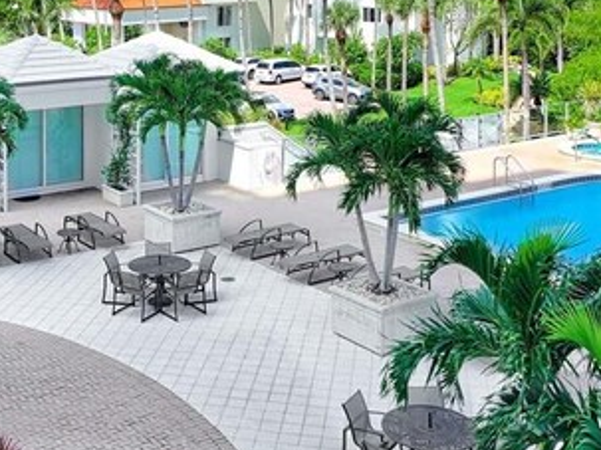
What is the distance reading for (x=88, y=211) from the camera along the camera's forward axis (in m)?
22.1

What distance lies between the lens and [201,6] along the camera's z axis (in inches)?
2268

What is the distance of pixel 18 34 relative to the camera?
4754 centimetres

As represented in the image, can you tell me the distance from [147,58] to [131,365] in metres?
11.6

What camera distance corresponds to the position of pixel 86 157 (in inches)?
950

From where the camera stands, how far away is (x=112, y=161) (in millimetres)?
23169

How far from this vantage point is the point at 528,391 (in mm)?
6922

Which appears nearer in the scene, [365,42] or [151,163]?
[151,163]

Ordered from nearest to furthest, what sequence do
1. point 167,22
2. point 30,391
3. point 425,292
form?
point 30,391
point 425,292
point 167,22

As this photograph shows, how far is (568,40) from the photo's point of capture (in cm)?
5141

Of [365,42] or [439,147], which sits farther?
[365,42]

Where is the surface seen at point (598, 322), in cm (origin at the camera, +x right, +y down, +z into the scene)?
(185, 60, 681)

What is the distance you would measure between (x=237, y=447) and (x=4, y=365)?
3783mm

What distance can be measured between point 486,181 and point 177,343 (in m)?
13.7

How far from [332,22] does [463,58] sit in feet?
26.1

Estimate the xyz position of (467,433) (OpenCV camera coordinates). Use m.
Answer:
(1.61, 2.03, 10.55)

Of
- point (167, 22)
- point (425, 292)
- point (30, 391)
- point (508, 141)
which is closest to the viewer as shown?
point (30, 391)

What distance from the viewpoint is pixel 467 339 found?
24.8 feet

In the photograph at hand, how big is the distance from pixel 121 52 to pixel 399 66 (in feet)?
103

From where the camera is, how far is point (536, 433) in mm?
6482

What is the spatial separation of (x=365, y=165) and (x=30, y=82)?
10263mm

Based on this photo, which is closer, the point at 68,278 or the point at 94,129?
the point at 68,278

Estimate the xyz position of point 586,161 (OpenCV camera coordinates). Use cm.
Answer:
(775, -176, 2935)
